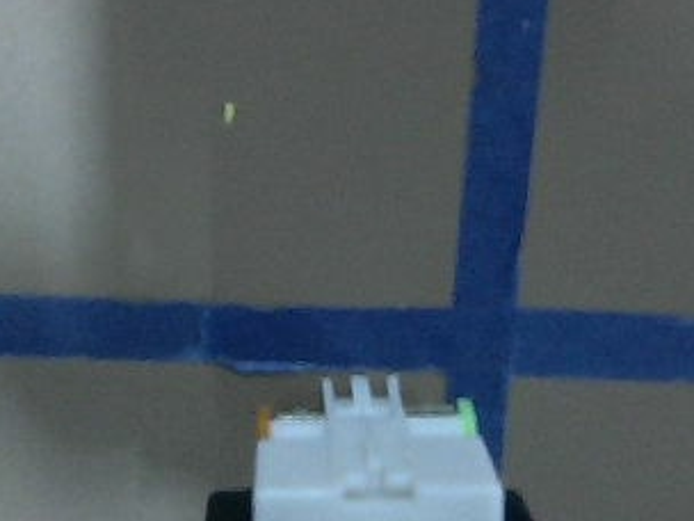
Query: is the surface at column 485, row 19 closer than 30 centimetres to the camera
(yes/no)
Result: yes
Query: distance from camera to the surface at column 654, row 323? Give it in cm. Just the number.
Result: 16.6
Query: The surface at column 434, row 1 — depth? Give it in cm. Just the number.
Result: 14.9
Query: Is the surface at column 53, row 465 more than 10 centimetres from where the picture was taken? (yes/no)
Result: yes
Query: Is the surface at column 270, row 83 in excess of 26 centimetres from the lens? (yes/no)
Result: no
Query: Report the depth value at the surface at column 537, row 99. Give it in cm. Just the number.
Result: 15.4
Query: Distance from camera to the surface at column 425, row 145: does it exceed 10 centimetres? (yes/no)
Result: yes
